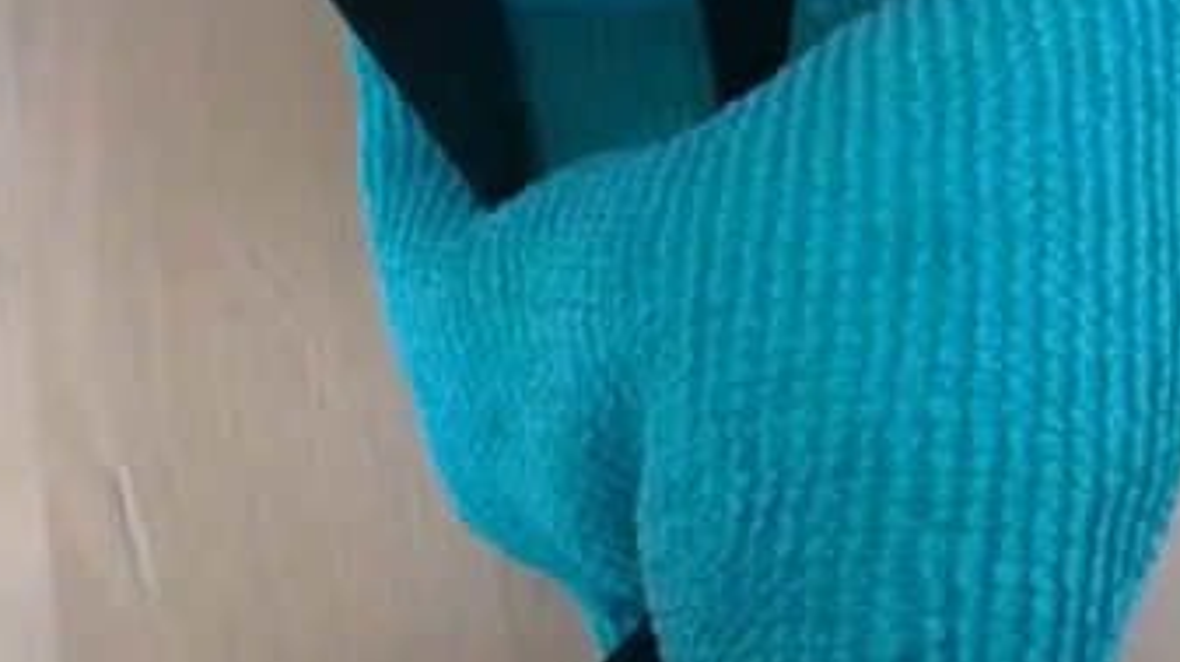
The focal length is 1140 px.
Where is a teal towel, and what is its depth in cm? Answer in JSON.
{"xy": [807, 352], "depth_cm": 8.3}
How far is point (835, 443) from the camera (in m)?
0.080
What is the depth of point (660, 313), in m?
0.091
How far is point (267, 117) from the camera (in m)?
0.114
